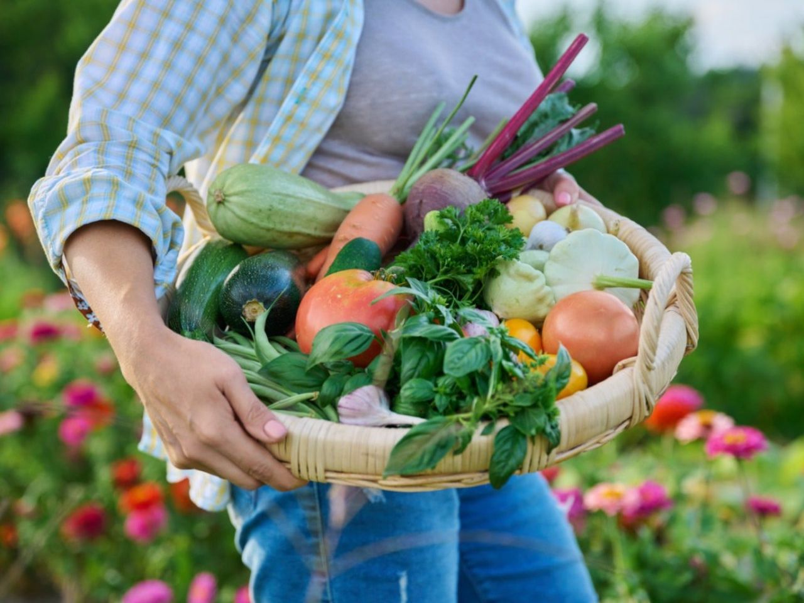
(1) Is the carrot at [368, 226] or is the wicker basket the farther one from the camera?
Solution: carrot
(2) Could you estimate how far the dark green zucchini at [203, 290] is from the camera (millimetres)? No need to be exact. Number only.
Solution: 1136
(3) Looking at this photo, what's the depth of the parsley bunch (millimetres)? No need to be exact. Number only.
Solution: 1099
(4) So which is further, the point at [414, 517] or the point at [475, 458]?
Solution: point at [414, 517]
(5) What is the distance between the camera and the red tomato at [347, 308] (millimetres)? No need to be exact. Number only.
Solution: 1053
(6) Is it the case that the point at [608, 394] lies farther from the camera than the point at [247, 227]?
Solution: no
